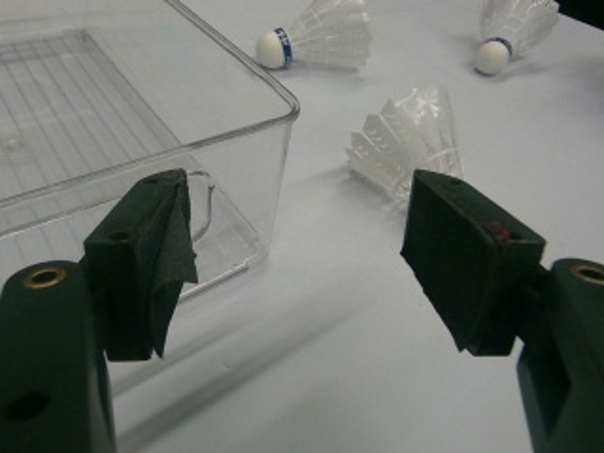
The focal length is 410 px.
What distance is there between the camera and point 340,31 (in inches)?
11.66

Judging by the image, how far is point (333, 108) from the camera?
11.33 inches

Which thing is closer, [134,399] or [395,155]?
[134,399]

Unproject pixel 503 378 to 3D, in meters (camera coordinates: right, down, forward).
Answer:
(0.082, 0.062, 0.171)

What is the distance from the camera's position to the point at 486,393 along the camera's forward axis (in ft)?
0.543

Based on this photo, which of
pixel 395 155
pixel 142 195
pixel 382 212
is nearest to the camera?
pixel 142 195

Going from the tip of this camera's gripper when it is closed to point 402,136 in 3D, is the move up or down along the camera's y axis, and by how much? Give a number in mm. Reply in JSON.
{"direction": "up", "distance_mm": 38}

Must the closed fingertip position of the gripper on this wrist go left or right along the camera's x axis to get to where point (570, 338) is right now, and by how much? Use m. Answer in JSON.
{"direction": "right", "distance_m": 0.043}

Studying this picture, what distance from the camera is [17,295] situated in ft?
0.217

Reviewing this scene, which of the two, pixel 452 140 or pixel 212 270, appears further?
pixel 452 140

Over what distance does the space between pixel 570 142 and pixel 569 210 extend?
0.084 meters

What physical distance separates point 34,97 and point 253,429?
23.2 cm

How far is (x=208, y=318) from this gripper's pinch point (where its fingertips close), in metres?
0.080

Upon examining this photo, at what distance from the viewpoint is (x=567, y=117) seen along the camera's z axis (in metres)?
0.334

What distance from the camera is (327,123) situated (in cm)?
27.5

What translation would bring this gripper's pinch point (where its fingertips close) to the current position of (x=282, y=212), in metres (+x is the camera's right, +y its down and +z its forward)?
(-0.009, -0.003, 0.105)

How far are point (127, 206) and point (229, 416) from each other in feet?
0.300

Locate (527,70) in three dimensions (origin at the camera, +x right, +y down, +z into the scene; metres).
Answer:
(0.206, -0.143, 0.384)

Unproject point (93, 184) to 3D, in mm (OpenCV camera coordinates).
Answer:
(-54, -11, 102)

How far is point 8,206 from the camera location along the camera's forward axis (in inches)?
3.54

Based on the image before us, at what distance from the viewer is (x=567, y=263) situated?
0.078 metres

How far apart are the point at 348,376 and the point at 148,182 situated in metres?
0.108

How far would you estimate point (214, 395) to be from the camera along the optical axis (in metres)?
0.145

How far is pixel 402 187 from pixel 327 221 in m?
0.042

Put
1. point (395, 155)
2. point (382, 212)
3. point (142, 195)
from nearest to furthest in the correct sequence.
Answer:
point (142, 195)
point (395, 155)
point (382, 212)

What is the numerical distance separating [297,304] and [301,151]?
0.351 ft

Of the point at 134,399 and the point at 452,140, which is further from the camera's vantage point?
the point at 452,140
